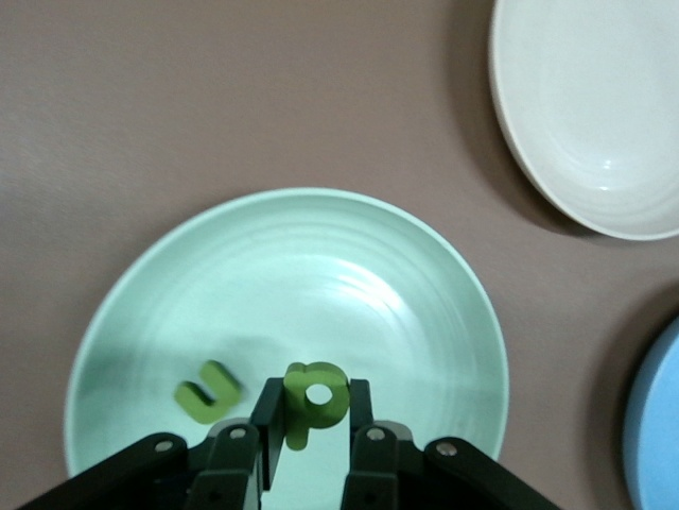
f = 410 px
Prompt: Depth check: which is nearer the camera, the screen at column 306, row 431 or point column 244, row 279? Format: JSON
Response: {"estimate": null}

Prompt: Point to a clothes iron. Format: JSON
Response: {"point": null}

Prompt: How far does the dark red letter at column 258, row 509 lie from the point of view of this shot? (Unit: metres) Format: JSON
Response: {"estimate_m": null}

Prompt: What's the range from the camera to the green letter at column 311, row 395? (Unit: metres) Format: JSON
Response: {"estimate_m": 0.158}

